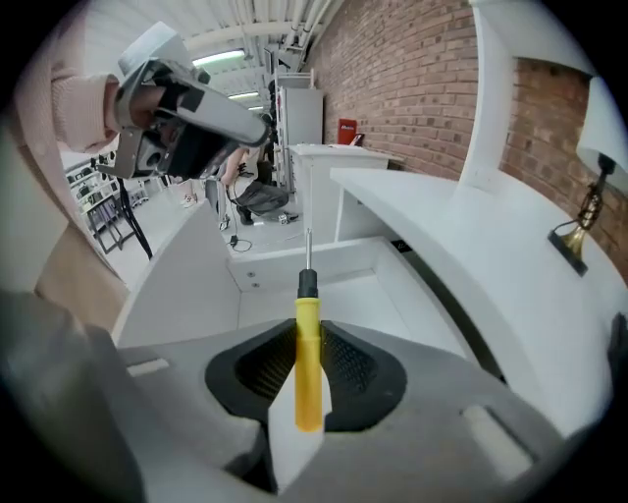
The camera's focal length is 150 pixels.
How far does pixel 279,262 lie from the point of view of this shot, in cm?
24.9 cm
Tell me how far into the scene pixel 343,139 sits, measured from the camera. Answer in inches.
45.1 in
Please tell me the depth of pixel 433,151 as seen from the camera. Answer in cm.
52.9 cm
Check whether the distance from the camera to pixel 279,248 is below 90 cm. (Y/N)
N
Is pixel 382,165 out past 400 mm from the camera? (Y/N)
Y
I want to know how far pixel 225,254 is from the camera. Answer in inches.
9.0 in
